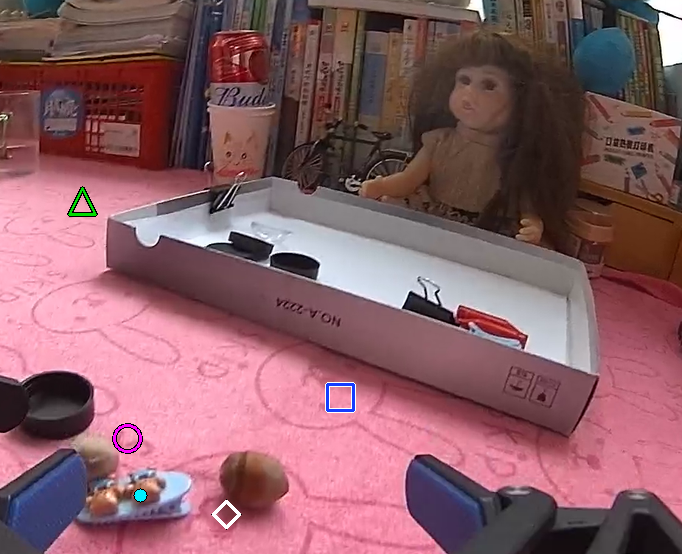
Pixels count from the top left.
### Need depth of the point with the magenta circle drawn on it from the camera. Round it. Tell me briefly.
The depth is 20 centimeters.

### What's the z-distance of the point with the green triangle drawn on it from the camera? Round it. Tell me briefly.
49 centimeters, roughly.

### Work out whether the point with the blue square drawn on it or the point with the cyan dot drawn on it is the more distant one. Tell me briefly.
My answer is the point with the blue square drawn on it.

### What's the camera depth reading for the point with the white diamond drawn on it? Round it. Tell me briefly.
Estimated at 17 centimeters.

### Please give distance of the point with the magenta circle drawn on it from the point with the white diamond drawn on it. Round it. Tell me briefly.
Close to 5 centimeters.

